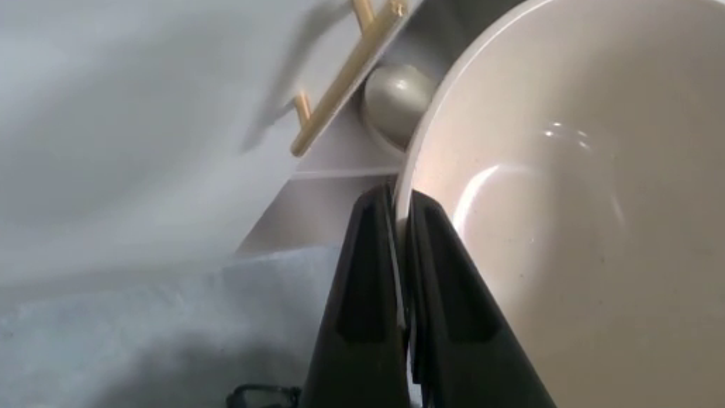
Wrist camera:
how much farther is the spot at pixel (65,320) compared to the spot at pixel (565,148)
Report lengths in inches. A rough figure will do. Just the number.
20
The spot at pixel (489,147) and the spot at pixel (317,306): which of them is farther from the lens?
spot at pixel (317,306)
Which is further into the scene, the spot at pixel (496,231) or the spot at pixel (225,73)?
spot at pixel (225,73)
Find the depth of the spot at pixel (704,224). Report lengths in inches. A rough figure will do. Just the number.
6
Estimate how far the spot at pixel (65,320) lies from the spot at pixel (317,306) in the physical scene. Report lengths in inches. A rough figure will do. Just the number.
17
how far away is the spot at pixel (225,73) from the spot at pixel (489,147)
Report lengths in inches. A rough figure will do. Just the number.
7
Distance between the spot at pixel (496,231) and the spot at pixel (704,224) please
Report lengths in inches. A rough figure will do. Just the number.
3
